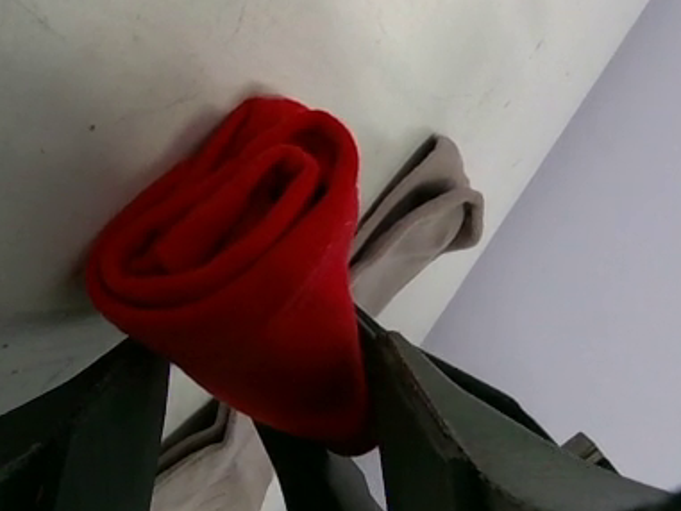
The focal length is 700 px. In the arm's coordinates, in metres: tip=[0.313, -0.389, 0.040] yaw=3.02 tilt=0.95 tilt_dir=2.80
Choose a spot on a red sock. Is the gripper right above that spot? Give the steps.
Red sock: at (218, 267)
Going straight down, the gripper lands at: (176, 274)
Error right in the image ≈ -0.005 m, after correcting for the viewing angle (in raw pixels, the point is right of the landing spot)
Error up in the image ≈ 0.037 m
Image right, in the arm's axes = (cos(yaw), sin(yaw)) = (cos(3.02), sin(3.02)) = (-0.993, 0.121)
Image up, in the arm's axes = (-sin(yaw), cos(yaw)) = (-0.121, -0.993)
Move = error right × image right + error up × image up = -0.005 × (-0.993, 0.121) + 0.037 × (-0.121, -0.993) = (0.000, -0.037) m
New position = tip + move = (0.313, -0.389) + (0.000, -0.037) = (0.313, -0.426) m
Length of the move = √(0.000² + (-0.037)²) = 0.037 m
Lined up (within 0.02 m)? 0.037 ≥ 0.02, so no
